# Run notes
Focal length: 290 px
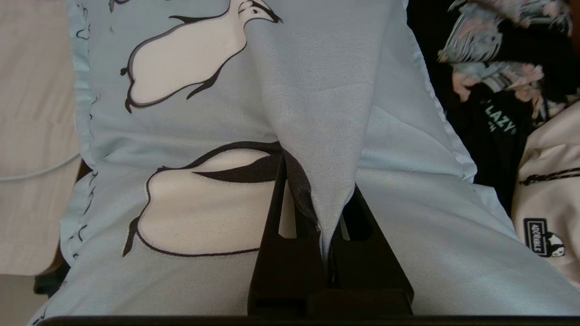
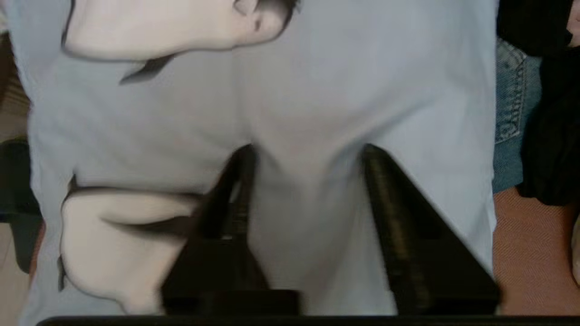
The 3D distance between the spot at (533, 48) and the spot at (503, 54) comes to 2.6 cm.
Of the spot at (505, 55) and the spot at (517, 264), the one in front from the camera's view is the spot at (505, 55).
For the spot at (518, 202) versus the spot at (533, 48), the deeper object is the spot at (518, 202).
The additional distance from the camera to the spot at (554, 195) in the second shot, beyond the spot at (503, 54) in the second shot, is 4.5 cm.
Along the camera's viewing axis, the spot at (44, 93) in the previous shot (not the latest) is 33.7 cm out.
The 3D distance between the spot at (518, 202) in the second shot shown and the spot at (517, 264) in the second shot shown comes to 7.7 cm.
